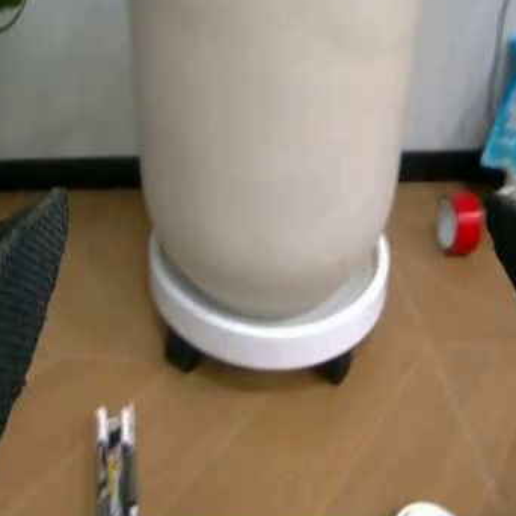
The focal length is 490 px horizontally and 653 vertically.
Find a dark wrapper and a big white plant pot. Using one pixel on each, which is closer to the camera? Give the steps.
Dark wrapper: at (113, 466), depth ≈ 61.5 cm
Big white plant pot: at (273, 88), depth ≈ 54.3 cm
Comparison: 54.3 < 61.5
Closer to the camera: big white plant pot
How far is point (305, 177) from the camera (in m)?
0.582
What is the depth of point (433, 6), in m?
1.076
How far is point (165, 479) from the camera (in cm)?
63.8
